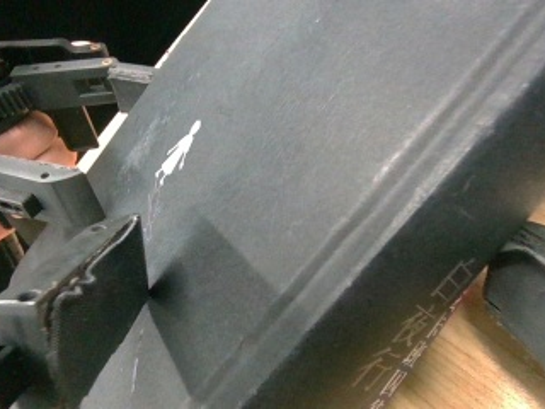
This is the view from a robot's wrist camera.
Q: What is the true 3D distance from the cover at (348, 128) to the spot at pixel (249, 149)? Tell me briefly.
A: Close to 2.8 centimetres.
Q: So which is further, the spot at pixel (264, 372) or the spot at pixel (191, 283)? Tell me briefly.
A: Looks like the spot at pixel (191, 283).
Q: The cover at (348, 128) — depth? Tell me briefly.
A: Estimated at 7.1 centimetres.
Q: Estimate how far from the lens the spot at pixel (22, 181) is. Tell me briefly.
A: Roughly 11.9 centimetres from the viewpoint.
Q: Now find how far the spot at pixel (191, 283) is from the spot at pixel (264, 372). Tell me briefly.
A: Around 2.9 centimetres.
